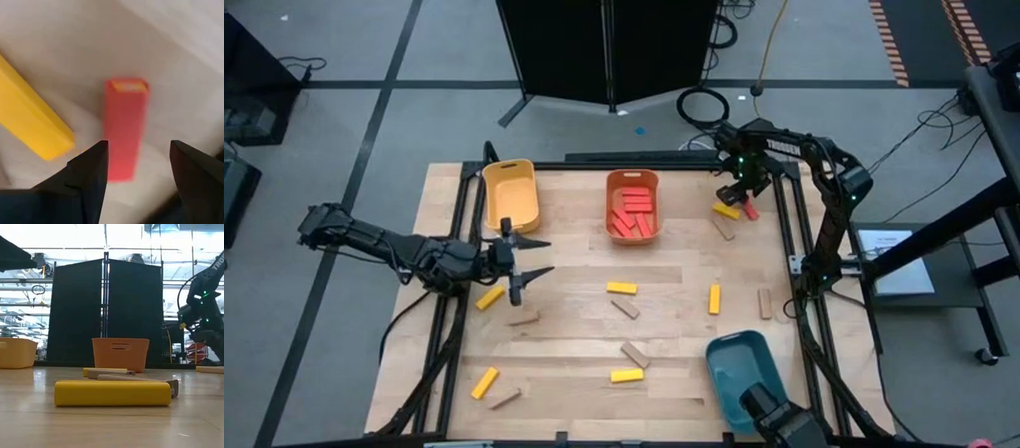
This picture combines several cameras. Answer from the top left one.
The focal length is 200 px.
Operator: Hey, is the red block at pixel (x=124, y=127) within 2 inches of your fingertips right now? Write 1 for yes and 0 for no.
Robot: 1
